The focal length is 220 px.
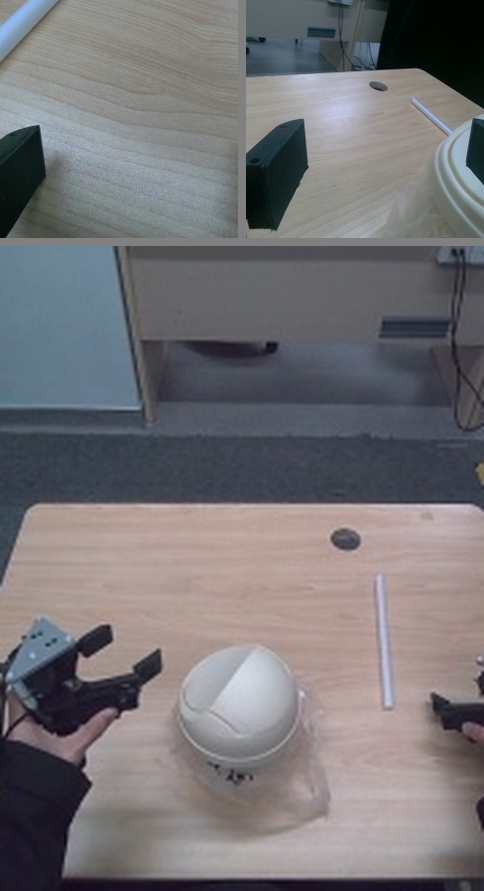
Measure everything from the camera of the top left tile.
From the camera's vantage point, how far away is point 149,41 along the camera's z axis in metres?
0.13

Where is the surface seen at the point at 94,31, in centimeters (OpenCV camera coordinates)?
(-1.5, -5.5, 13.5)

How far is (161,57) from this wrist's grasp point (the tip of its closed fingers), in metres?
0.04

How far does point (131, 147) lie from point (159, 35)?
73mm

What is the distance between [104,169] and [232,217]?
0.191 feet

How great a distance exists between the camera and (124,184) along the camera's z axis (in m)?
0.10

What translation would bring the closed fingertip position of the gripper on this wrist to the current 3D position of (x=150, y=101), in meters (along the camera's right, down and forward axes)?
(0.002, -0.015, 0.000)

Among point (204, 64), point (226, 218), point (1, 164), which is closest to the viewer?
point (1, 164)

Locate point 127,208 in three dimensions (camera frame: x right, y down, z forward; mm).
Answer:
(4, 38, 92)

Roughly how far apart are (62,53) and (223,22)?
103 millimetres

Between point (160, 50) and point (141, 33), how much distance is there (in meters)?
0.02

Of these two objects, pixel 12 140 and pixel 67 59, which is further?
pixel 67 59

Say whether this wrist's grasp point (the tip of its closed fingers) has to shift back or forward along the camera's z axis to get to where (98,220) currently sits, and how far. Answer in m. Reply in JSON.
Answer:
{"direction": "back", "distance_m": 0.021}

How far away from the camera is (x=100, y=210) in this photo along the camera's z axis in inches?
3.65

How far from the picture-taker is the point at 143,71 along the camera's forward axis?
12.0 centimetres

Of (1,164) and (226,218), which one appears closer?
(1,164)

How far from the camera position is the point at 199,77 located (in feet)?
0.38

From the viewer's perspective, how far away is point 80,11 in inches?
5.65

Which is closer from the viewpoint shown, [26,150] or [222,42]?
[26,150]

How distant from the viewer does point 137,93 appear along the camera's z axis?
0.11m

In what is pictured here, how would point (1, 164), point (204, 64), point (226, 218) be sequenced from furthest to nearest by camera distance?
1. point (204, 64)
2. point (226, 218)
3. point (1, 164)

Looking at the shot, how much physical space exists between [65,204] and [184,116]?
0.07m

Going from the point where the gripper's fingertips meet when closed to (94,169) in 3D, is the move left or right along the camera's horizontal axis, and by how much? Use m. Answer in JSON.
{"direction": "left", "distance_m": 0.025}

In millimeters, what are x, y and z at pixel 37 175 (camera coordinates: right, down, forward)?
(-29, 21, 79)

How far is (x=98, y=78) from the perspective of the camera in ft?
0.39

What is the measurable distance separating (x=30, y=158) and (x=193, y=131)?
0.07m

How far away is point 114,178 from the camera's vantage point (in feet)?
0.32
